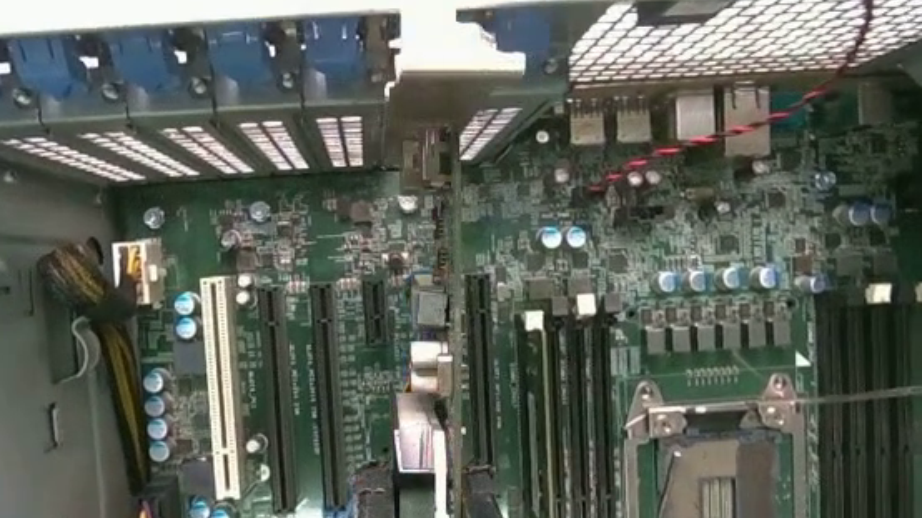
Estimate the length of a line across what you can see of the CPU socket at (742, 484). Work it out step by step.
Physical size ≈ 7.8 cm
Edge pixels: (625, 488), (808, 483)
Size in the image = √((808 - 625)² + (488 - 483)²) = 183 px
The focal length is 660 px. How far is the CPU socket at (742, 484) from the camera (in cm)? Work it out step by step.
Depth = focal length · physical size / size in the image = 660 · 7.8 / 183 = 28.1 cm
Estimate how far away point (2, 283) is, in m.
0.181
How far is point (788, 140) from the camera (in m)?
0.264
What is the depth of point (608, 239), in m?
0.265
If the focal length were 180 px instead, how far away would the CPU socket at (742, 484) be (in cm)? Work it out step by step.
Depth = focal length · physical size / size in the image = 180 · 7.8 / 183 = 7.7 cm
